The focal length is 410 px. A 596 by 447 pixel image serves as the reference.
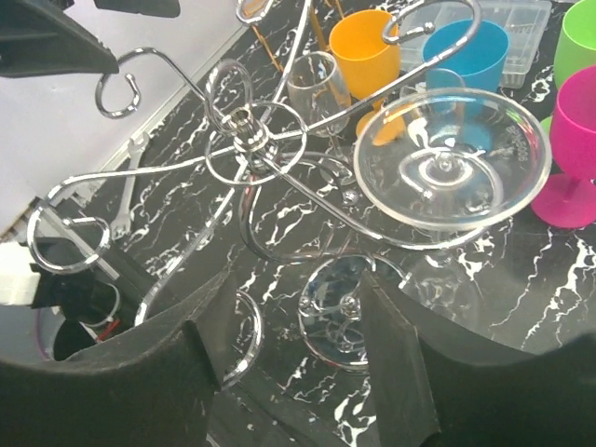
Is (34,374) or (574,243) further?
(574,243)

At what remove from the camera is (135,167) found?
2.375 feet

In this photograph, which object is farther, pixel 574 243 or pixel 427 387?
pixel 574 243

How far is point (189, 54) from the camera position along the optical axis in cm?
88.1

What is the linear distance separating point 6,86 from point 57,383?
788 millimetres

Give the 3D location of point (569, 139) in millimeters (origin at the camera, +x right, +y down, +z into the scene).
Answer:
(240, -74, 351)

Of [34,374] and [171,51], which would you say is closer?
[34,374]

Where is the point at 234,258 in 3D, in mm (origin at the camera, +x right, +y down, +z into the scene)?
(-91, 50, 575)

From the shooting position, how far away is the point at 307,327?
1.622ft

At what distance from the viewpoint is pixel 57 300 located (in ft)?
1.62

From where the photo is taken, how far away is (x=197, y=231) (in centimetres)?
61.7

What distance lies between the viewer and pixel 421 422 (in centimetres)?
7.5

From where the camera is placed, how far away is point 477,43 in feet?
1.44

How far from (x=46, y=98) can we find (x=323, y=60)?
0.53m

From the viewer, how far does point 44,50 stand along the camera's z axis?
0.25m

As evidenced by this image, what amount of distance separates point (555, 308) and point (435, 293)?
0.402 ft

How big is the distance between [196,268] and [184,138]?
0.877 feet
